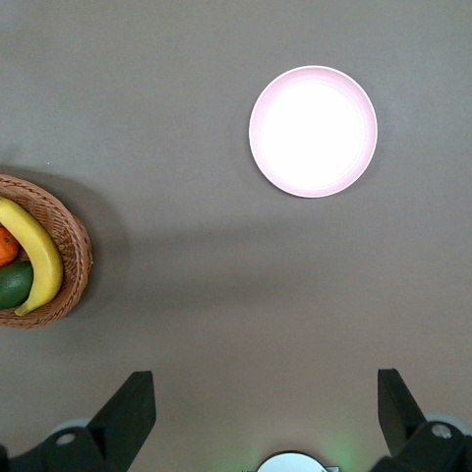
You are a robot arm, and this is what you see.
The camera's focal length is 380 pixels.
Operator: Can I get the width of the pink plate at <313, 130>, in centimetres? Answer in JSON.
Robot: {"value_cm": 19.6}
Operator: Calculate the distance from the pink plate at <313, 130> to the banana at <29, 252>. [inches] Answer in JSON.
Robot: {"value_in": 19.2}
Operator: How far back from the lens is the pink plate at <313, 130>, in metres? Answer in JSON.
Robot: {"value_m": 0.593}
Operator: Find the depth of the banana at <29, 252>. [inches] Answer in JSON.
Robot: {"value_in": 23.6}
